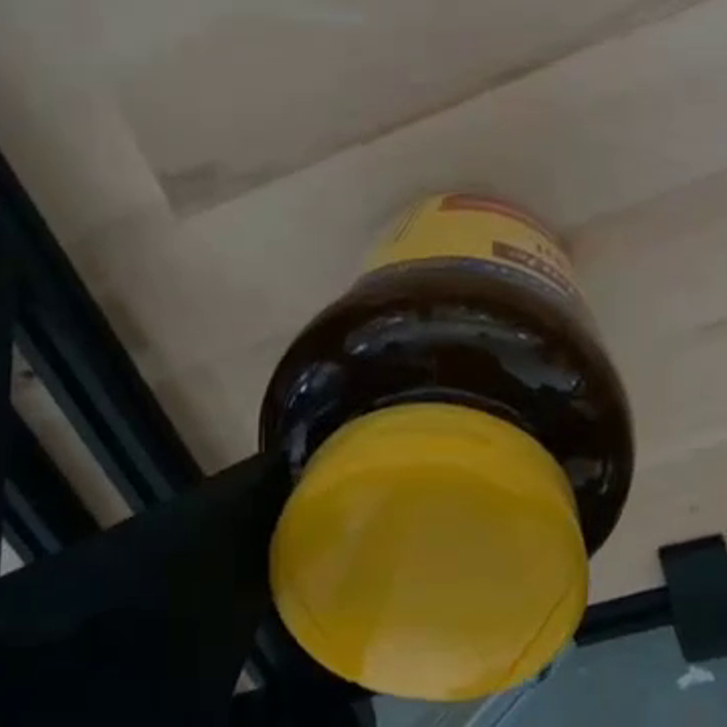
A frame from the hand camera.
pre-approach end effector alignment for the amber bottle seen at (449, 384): 0.5 in to the left and 0.7 in up
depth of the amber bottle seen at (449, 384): 4.2 in
